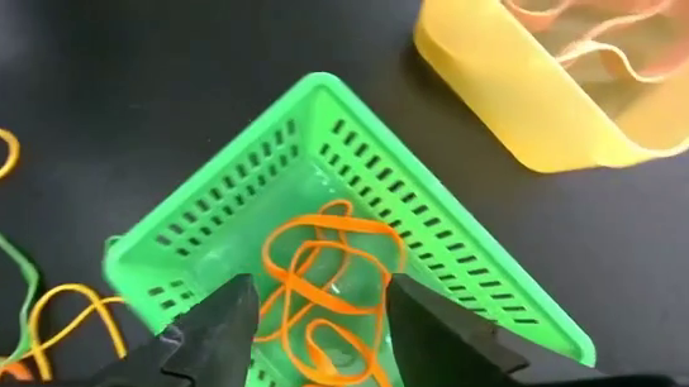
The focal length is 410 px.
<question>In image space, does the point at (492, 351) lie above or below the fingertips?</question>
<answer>Below</answer>
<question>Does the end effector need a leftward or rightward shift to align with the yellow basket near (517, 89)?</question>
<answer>right</answer>
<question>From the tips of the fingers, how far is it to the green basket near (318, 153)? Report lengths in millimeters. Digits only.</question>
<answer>106</answer>
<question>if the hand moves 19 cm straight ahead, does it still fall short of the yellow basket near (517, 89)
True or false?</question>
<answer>False</answer>
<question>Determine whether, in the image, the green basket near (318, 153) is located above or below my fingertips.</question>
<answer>Above</answer>
